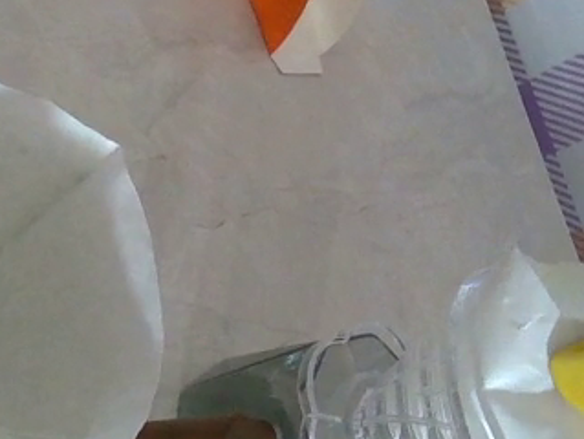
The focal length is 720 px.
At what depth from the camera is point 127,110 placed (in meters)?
0.422

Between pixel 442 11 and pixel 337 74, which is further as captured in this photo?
pixel 442 11

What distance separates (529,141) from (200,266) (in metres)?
0.466

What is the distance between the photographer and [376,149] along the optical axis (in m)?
0.582

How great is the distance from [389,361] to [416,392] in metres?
0.066

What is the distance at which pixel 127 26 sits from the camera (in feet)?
1.464

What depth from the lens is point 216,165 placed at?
0.457m

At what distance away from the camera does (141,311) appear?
0.171m

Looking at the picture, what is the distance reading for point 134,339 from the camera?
16.8 centimetres

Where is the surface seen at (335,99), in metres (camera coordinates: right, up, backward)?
(0.032, 0.091, -0.569)

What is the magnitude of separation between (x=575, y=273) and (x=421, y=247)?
31.1 cm

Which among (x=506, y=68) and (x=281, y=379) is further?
(x=506, y=68)

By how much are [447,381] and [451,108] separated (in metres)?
0.457

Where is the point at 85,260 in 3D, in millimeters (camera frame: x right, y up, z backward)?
(-53, -10, -178)

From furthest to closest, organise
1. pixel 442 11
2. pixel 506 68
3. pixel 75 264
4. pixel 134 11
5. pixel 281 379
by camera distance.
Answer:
1. pixel 506 68
2. pixel 442 11
3. pixel 134 11
4. pixel 281 379
5. pixel 75 264

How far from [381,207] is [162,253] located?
0.695 feet

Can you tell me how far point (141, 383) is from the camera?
163 millimetres

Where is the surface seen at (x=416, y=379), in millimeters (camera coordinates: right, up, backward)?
(46, -61, -280)

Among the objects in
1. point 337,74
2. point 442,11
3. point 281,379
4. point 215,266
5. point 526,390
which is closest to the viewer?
point 526,390

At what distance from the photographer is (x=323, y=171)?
528 millimetres

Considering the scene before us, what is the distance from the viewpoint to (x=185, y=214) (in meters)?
0.425

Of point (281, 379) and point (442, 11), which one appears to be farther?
point (442, 11)

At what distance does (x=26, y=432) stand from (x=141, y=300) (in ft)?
0.144
